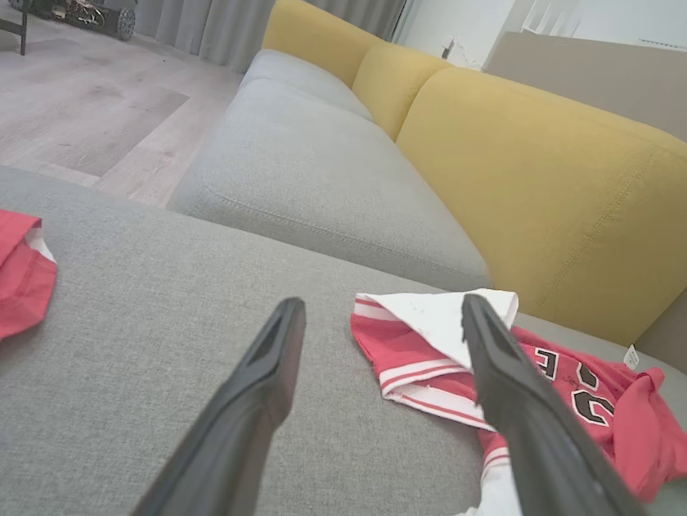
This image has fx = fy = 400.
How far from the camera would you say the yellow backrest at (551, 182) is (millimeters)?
Roughly 721 millimeters.
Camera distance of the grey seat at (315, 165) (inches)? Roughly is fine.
Roughly 29 inches from the viewpoint.
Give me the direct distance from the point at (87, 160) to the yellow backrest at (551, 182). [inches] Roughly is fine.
I'd say 49 inches.
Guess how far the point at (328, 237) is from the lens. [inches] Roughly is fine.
I'd say 24 inches.
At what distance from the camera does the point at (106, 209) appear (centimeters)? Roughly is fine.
That's 38 centimeters.
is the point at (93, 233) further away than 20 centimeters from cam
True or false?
true
